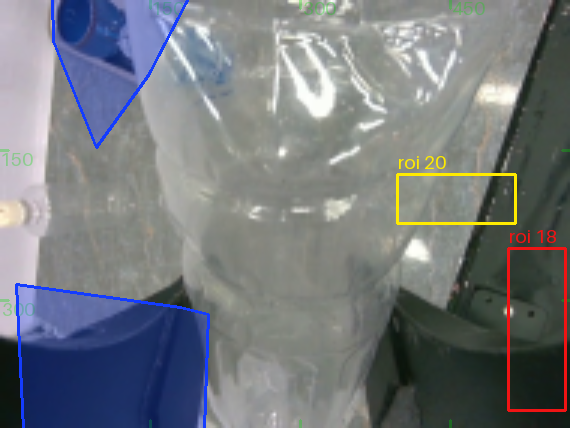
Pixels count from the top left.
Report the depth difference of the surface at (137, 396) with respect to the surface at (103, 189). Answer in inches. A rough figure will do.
Depth difference is -19 inches.
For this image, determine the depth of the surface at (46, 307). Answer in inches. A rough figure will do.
27 inches.
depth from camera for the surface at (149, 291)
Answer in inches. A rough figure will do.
Estimated at 22 inches.
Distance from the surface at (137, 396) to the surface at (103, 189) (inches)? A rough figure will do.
roughly 22 inches
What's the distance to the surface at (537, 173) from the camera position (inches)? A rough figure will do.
Roughly 14 inches from the viewpoint.
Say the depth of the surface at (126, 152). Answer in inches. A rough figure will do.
Somewhere near 22 inches.
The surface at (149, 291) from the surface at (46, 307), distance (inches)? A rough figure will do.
11 inches or so.
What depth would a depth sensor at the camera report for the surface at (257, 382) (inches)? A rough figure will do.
4 inches.
